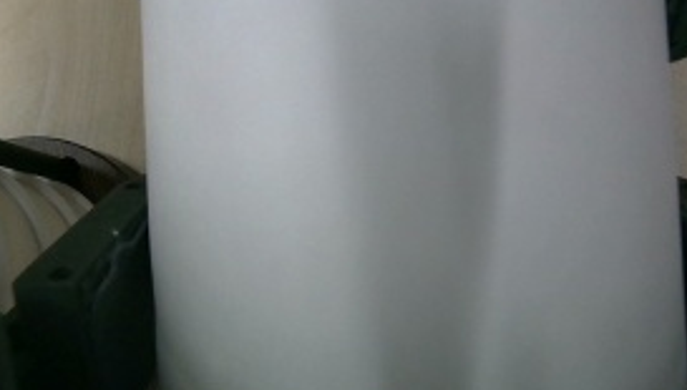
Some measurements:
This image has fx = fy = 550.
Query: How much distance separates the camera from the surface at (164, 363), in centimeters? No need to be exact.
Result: Roughly 7 centimeters.
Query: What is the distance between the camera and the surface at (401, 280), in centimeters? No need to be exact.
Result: About 5 centimeters.
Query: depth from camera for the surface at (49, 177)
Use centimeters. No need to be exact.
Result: Approximately 15 centimeters.
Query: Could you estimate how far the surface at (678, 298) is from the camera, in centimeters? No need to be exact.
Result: Approximately 7 centimeters.
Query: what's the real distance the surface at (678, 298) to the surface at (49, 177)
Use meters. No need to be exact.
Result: About 0.15 meters, straight-line.
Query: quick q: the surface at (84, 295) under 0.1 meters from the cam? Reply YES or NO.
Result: YES
